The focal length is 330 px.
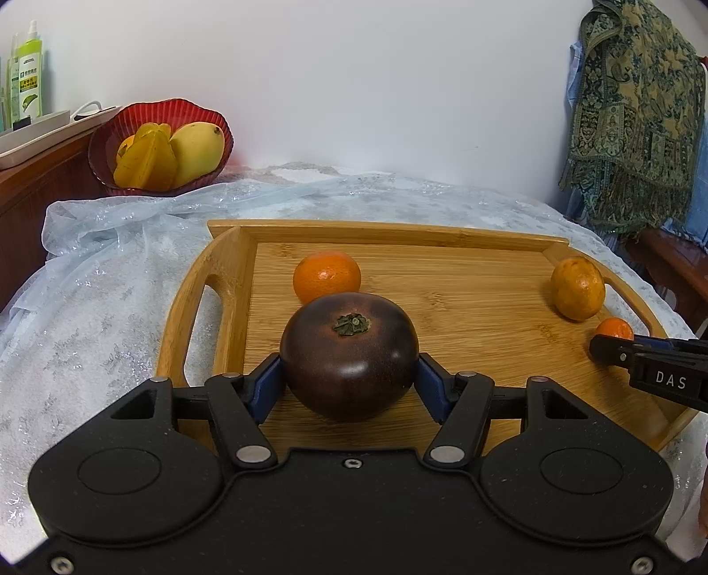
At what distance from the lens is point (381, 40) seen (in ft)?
1.50

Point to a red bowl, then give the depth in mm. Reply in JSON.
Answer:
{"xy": [133, 115], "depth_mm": 378}

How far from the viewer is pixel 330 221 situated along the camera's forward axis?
0.905 feet

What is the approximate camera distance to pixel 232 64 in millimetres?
445

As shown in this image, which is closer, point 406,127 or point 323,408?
point 323,408

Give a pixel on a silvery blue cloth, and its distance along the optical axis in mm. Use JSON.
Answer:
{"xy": [111, 288], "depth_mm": 210}

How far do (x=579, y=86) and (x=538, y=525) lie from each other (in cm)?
78.7

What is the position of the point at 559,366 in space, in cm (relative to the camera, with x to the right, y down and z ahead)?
(14.4, 6.1, 19.1)

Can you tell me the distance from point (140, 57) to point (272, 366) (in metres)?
0.61

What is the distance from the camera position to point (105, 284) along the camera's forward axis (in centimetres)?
21.3

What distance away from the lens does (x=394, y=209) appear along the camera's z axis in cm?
38.7

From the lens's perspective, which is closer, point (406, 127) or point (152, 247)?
point (152, 247)

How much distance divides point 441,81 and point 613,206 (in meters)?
0.46

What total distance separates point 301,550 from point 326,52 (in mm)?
599

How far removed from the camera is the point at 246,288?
0.21m

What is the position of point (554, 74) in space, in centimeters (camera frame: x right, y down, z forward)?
(43.5, -43.7, 50.8)

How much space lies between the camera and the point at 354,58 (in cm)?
47.4

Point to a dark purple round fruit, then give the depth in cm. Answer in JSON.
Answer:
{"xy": [350, 367], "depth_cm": 12.0}

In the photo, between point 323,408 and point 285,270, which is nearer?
point 323,408

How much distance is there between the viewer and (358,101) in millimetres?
522

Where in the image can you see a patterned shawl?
(633, 111)

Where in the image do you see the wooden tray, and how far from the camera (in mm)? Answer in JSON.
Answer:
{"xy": [398, 230], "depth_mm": 282}
